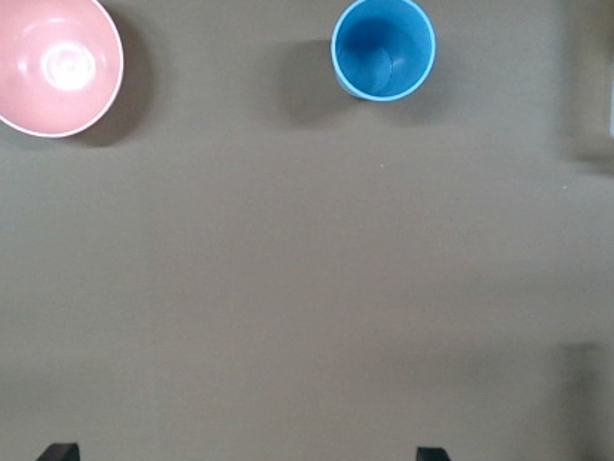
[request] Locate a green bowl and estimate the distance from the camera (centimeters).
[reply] I don't see the green bowl anywhere in the frame.
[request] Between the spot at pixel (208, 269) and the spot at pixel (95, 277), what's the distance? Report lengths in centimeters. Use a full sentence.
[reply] The actual distance between the spot at pixel (208, 269) and the spot at pixel (95, 277) is close to 11.6 cm.
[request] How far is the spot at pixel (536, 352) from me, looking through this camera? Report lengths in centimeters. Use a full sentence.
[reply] Relative to the camera, the spot at pixel (536, 352) sits at a depth of 61.5 cm.
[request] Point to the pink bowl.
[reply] (45, 57)
